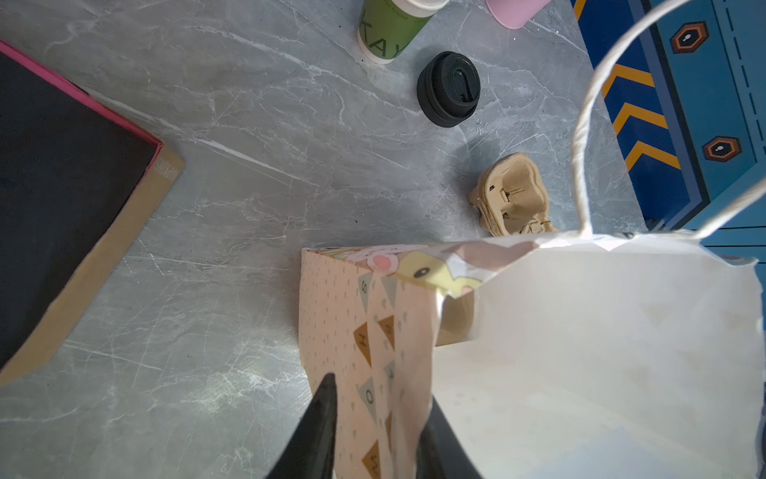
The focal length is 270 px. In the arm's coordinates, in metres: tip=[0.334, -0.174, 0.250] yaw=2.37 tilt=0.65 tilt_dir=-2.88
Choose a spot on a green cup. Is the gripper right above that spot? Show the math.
Green cup: at (392, 20)
Spot straight below the gripper: (375, 387)
Error right in the picture ≈ 0.082 m
Error up in the picture ≈ 0.282 m
Picture right, in the arm's axes = (cos(yaw), sin(yaw)) = (cos(2.37), sin(2.37)) = (-0.717, 0.697)
Picture up, in the arm's axes = (-sin(yaw), cos(yaw)) = (-0.697, -0.717)
Move = error right × picture right + error up × picture up = 0.082 × (-0.717, 0.697) + 0.282 × (-0.697, -0.717) = (-0.255, -0.145) m
New position = tip + move = (0.334, -0.174) + (-0.255, -0.145) = (0.079, -0.319) m
Distance to move = √((-0.255)² + (-0.145)²) = 0.293 m
Lined up (within 0.02 m)? 0.293 ≥ 0.02, so no
